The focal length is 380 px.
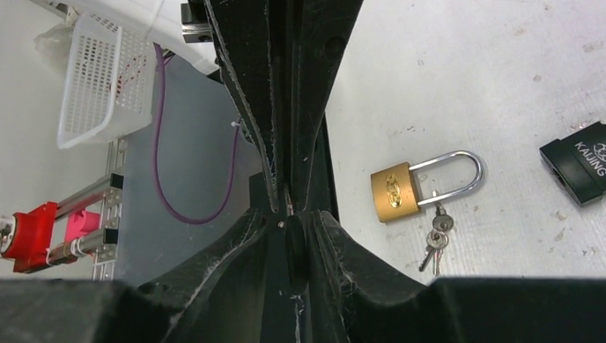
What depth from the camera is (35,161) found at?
208.6cm

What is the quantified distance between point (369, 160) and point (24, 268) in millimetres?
908

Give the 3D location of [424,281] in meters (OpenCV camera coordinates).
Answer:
(0.122, 0.110, 0.384)

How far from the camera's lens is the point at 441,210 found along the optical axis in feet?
1.291

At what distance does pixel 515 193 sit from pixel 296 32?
31.0cm

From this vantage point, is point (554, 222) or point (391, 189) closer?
point (554, 222)

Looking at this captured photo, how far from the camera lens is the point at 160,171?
741mm

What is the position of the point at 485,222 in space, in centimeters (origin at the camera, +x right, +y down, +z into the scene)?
(17.3, 4.8, 36.6)

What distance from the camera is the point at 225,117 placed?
26.06 inches

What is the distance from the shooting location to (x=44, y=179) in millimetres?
2086

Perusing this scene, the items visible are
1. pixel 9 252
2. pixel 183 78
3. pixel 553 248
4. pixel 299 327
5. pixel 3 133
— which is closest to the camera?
pixel 553 248

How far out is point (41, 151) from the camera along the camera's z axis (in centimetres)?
213.7

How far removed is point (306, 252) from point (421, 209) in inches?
11.45

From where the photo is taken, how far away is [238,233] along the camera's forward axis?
0.370 ft

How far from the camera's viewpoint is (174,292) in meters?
0.068

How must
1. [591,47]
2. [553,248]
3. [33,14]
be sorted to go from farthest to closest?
[33,14] > [591,47] > [553,248]

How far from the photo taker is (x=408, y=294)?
0.068m

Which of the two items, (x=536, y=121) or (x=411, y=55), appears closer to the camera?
(x=536, y=121)

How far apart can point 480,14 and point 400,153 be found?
0.178 m

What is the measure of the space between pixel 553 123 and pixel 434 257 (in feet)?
0.545

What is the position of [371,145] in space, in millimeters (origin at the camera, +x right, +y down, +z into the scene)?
(83, -31, 467)

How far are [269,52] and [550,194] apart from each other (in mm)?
316

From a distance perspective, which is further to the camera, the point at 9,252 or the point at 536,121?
the point at 9,252
